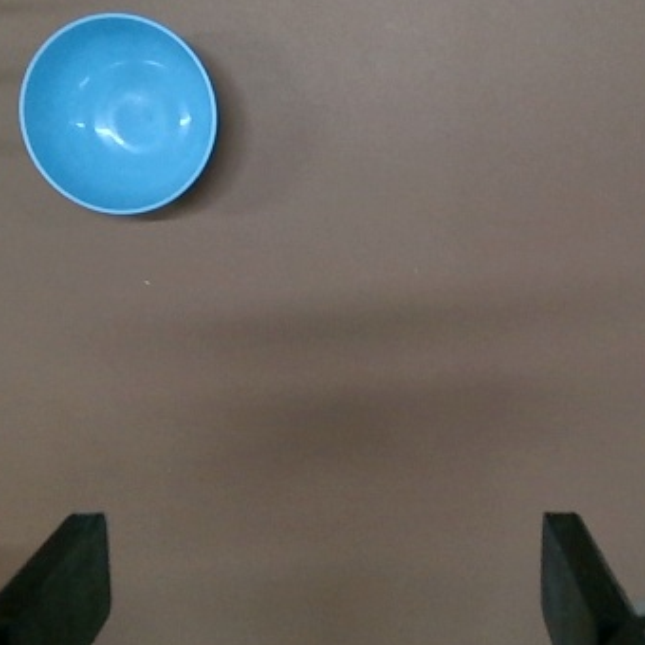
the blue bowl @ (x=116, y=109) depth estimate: 52.9 centimeters
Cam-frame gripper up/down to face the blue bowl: up
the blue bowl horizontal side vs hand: left
